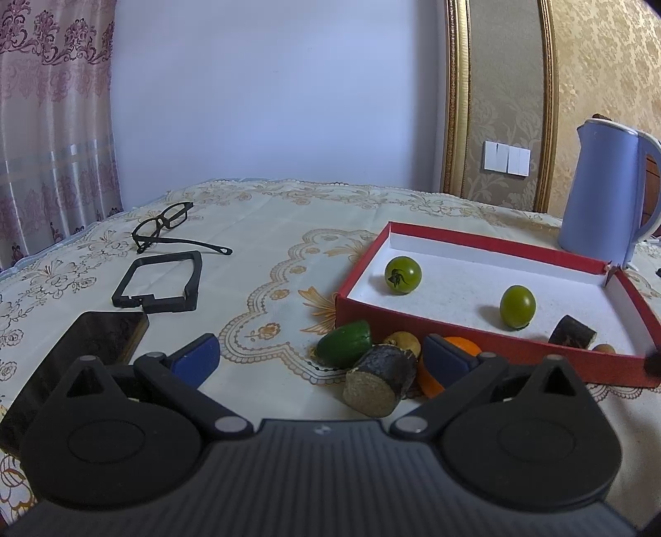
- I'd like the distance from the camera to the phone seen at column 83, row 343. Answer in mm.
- Approximately 186 millimetres.
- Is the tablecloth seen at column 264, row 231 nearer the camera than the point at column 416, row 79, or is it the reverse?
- The tablecloth seen at column 264, row 231.
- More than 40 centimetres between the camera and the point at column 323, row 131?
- Yes.
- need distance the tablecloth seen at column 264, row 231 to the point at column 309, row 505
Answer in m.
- Approximately 0.415 metres.
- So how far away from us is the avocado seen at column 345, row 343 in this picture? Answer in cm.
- Approximately 19.1 centimetres.
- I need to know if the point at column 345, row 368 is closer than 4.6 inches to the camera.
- No.
